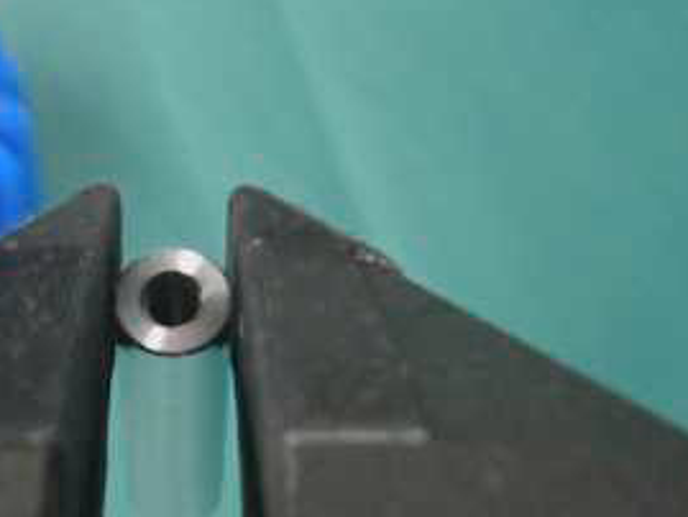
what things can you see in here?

there are two black gripper jaws, a silver round part with a hole, a teal surface and a bit of something blue.

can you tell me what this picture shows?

a black two-jaw gripper has a shiny ring-shaped metal part between its tips, over a plain teal surface, with something blue at the left edge.

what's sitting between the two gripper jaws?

a round silver metal piece with a dark hole in the middle is between the jaws.

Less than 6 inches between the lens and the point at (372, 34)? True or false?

false

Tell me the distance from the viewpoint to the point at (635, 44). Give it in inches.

12.6

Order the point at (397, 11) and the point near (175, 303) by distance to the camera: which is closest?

point near (175, 303)

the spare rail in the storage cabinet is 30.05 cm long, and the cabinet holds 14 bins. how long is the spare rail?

30.05 cm

